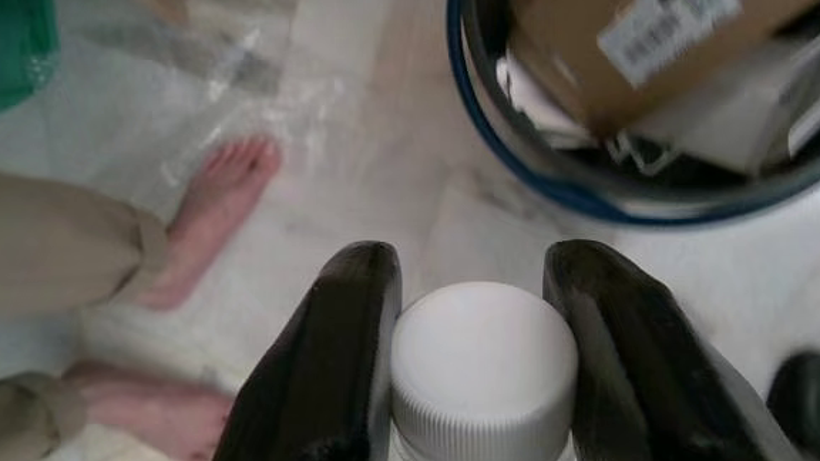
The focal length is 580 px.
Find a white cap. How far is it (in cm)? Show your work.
Location: (484, 354)
Endpoints: (393, 387), (574, 387)
Apparent span = 574 - 393 = 181 px
Actual span ≈ 2.4 cm
Depth = focal length × actual span / apparent span = 580 × 2.4 / 181 = 7.7 cm
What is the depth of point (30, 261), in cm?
41.2
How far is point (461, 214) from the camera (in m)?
0.637
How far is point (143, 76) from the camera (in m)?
0.706
